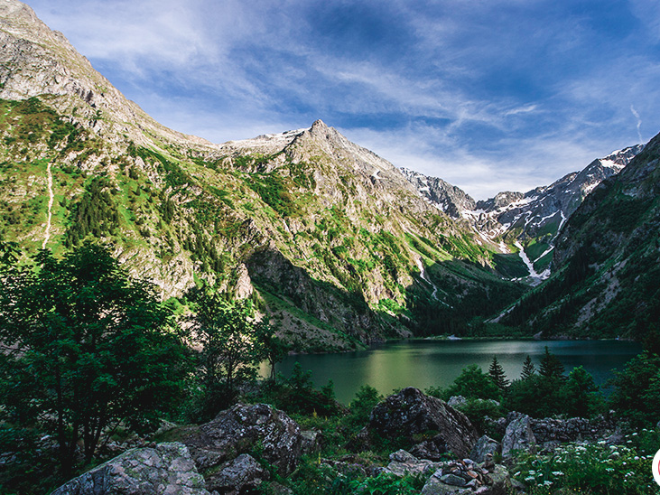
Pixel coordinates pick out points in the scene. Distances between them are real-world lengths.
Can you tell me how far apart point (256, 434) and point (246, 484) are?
9.34 feet

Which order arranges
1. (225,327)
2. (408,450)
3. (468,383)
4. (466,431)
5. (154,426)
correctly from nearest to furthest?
(154,426) < (408,450) < (466,431) < (225,327) < (468,383)

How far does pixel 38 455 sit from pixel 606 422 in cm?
3626

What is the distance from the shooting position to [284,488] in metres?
10.6

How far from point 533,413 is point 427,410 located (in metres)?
24.5

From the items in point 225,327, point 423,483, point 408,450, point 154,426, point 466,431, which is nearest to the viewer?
point 423,483

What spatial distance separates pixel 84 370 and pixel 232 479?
6.14 metres

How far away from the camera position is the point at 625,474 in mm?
8901

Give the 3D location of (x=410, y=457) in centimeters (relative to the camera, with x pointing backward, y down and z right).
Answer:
(-1653, 1108, 425)

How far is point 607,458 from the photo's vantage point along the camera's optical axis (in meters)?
11.4

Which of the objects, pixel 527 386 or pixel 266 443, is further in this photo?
pixel 527 386

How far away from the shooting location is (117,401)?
12.0 m

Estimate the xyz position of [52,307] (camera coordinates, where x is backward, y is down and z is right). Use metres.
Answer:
(-12.34, 2.34, -10.69)

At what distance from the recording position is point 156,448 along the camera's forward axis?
956 centimetres

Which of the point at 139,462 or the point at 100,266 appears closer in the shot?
the point at 139,462

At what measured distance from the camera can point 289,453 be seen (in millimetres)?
13422

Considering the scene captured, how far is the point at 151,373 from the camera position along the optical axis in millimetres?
11756

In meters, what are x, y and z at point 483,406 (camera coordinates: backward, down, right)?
(-29.33, 14.90, 14.40)

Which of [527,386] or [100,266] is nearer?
[100,266]

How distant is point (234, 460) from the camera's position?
1124 centimetres

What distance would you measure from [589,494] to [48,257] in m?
20.7

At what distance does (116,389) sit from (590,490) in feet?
51.0

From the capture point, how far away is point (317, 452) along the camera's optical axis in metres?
17.0
